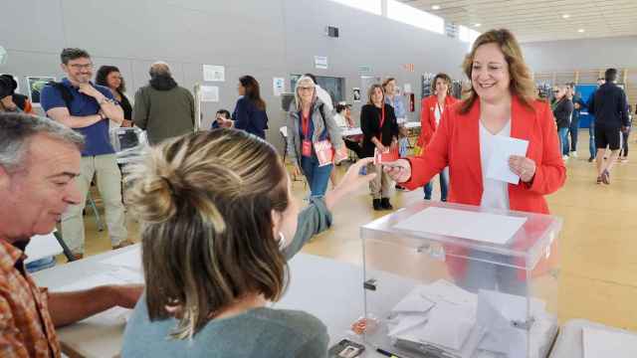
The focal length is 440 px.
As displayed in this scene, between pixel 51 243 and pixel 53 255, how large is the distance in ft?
0.20

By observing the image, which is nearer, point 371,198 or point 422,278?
point 422,278

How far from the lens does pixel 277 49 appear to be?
9305 mm

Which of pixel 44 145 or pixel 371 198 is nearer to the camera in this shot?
pixel 44 145

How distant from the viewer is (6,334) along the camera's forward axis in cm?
94

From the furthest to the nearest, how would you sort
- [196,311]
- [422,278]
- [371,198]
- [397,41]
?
[397,41] → [371,198] → [422,278] → [196,311]

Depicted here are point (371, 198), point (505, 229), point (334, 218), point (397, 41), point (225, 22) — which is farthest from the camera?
point (397, 41)

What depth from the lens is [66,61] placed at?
337 cm

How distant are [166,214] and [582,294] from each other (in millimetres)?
2898

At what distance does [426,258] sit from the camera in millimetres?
1172

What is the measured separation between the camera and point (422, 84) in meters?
14.2

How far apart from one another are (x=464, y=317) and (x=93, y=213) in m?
5.13

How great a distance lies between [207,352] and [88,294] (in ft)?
2.62

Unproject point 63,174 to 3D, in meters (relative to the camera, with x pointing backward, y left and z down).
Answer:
(-1.14, 0.65, -0.01)

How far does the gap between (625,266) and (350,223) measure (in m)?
2.36

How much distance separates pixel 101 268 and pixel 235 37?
24.6 ft

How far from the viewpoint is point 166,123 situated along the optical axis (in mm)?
4359

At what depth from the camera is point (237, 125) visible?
5.77m

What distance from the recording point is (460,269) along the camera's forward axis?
1080 millimetres

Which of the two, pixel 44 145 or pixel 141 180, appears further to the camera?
pixel 44 145

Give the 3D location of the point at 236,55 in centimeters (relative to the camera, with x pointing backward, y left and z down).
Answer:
(-852, 157, -237)

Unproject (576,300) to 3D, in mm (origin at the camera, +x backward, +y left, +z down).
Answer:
(-2691, -1564, 738)

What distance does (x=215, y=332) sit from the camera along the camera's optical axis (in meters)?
0.64
